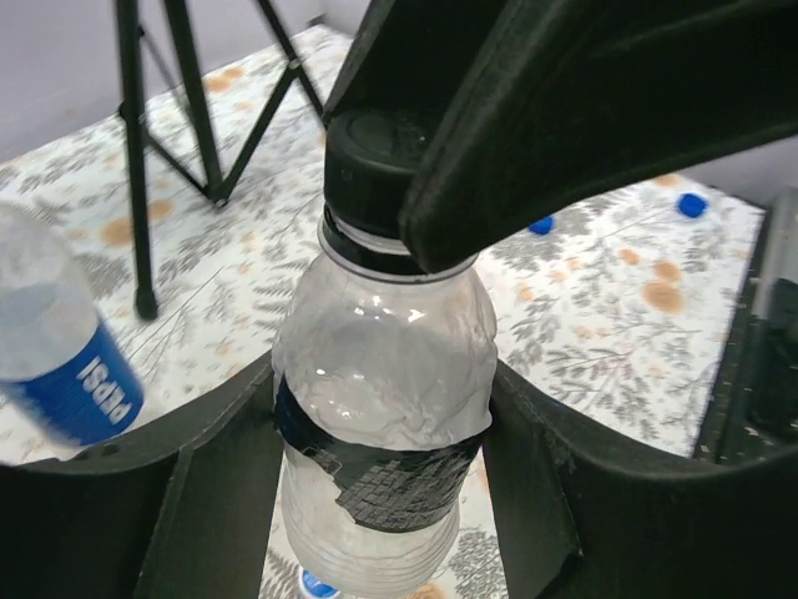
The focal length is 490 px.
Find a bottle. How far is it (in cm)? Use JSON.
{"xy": [383, 355], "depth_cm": 9.7}
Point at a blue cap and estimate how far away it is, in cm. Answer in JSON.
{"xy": [691, 205], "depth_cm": 56.6}
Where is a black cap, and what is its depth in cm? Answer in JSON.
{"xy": [375, 146], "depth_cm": 8.1}
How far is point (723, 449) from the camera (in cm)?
38.3
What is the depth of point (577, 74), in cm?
6.3
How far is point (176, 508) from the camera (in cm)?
7.0
